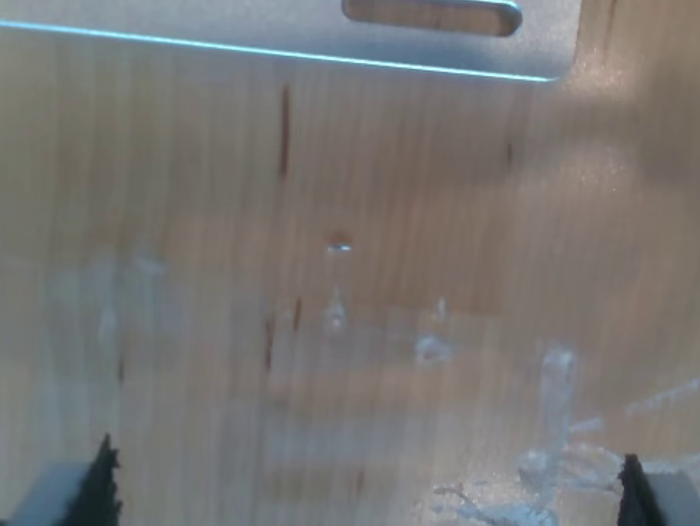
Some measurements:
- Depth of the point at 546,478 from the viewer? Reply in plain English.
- Close to 172 millimeters.
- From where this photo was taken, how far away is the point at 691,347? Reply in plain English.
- About 168 millimeters from the camera.
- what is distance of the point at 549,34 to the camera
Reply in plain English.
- Close to 154 millimeters.
